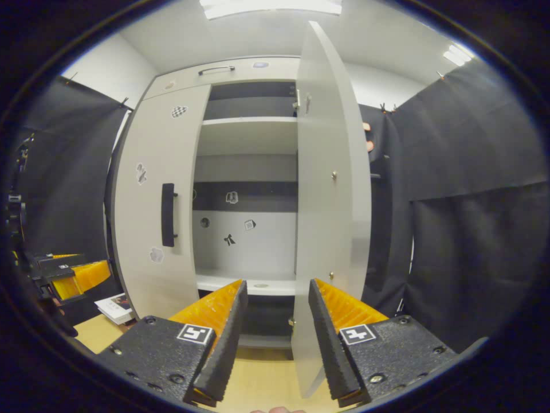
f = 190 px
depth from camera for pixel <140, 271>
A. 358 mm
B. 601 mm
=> A
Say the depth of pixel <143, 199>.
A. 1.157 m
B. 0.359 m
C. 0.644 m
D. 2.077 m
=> B
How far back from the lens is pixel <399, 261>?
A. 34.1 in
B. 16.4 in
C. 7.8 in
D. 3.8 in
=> A
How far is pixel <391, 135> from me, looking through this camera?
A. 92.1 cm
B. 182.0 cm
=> A
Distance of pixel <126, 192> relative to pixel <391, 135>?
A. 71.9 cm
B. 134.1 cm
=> B
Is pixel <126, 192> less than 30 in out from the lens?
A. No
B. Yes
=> B
